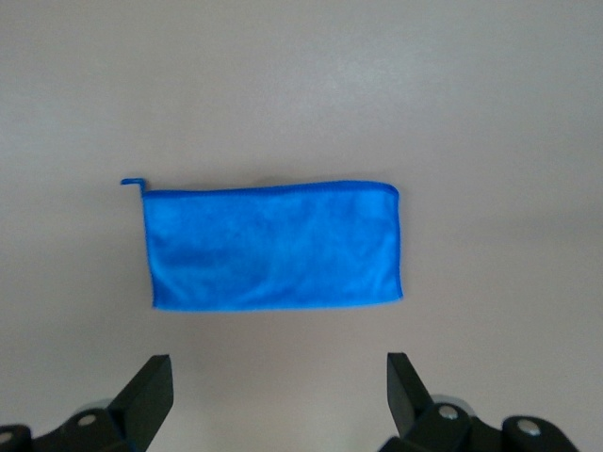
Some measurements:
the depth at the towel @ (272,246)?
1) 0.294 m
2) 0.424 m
2) 0.424 m
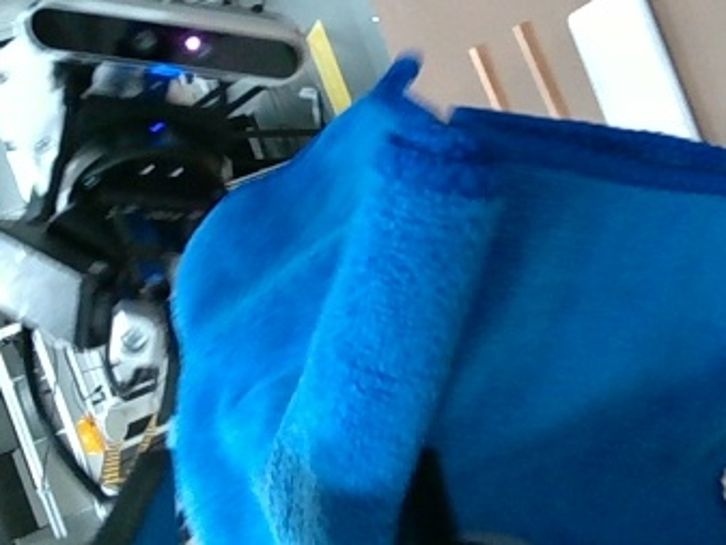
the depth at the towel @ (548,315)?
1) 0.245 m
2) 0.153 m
2) 0.153 m
